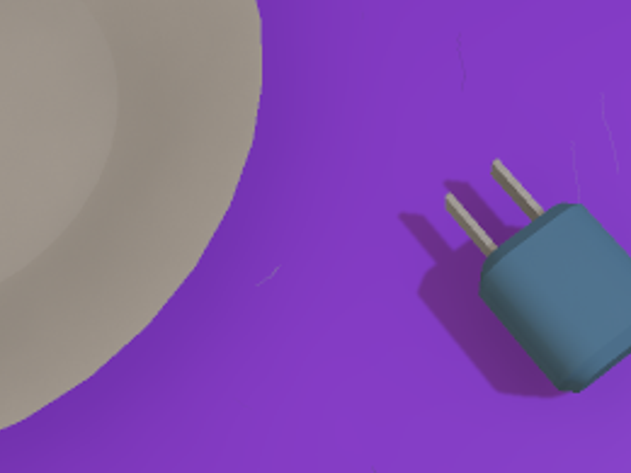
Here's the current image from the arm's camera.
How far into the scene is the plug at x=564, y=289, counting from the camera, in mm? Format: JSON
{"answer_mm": 198}

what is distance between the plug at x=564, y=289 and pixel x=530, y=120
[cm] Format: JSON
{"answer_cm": 5.3}

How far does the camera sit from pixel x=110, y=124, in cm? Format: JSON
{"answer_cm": 24.1}

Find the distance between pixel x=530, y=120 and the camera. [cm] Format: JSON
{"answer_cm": 23.5}

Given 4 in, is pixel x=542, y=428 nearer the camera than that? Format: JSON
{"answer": false}

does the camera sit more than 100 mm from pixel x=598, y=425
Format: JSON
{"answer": true}

